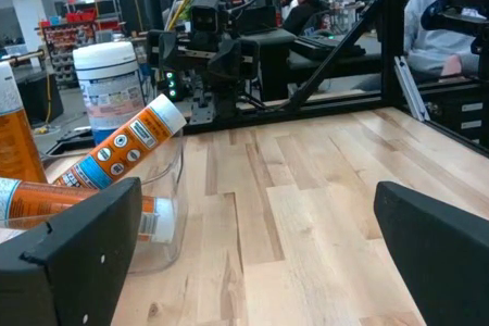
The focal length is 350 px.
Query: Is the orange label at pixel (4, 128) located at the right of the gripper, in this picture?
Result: No
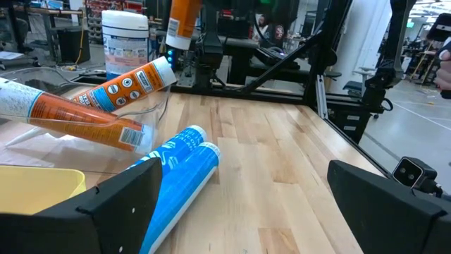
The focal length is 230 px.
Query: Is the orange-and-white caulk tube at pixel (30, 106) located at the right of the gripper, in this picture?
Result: No
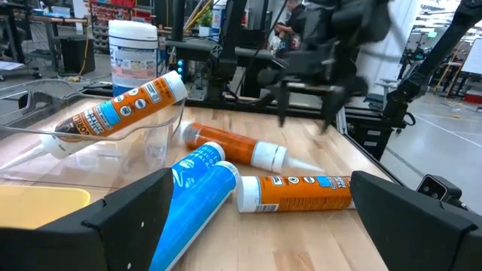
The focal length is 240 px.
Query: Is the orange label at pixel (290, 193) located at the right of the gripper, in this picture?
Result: Yes
